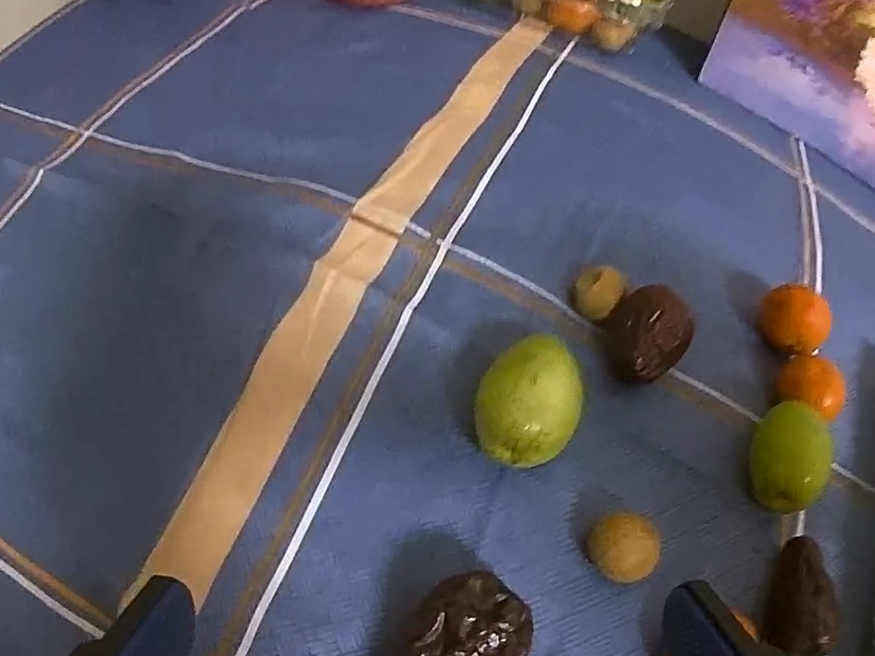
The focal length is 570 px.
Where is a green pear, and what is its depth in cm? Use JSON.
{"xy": [529, 400], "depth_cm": 18.9}
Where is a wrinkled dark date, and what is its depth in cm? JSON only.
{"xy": [457, 649], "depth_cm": 16.0}
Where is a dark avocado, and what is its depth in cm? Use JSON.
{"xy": [800, 598], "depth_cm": 17.6}
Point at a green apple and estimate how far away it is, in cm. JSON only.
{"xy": [790, 454], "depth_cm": 19.4}
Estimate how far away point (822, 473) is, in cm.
19.2
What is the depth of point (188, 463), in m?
0.199
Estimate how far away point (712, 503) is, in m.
0.214
